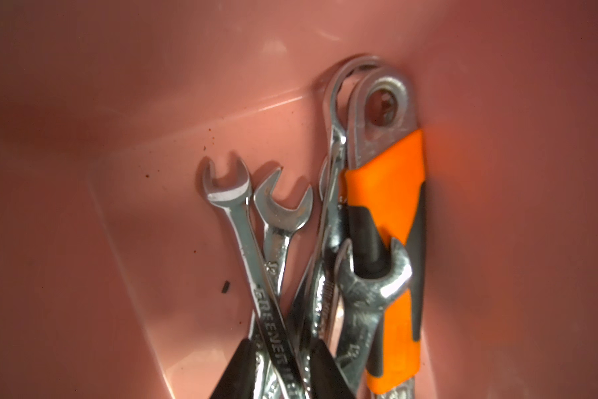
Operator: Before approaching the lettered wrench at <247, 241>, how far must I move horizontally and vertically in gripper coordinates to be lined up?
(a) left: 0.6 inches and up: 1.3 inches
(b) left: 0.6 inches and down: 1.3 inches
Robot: (a)
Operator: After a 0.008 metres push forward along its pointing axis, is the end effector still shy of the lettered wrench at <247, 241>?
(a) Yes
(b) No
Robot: (a)
